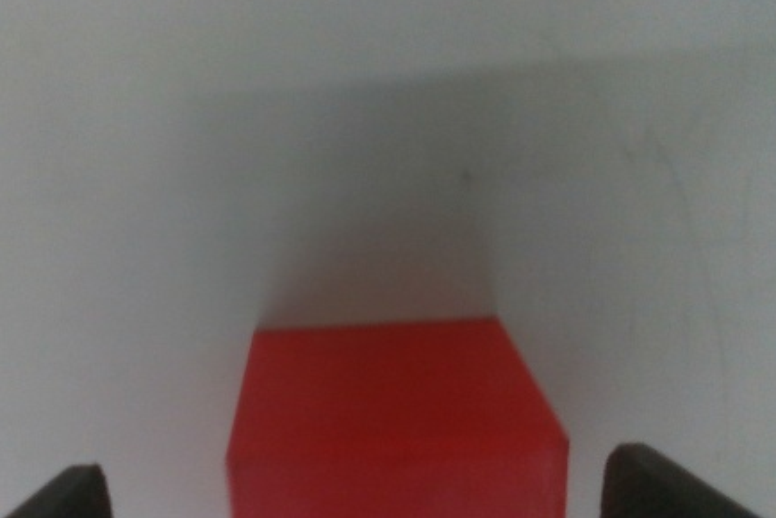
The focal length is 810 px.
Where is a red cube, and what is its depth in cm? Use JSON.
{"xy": [400, 447], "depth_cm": 12.0}
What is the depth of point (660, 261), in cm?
16.2
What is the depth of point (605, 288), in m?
0.163
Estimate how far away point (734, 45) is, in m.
0.151
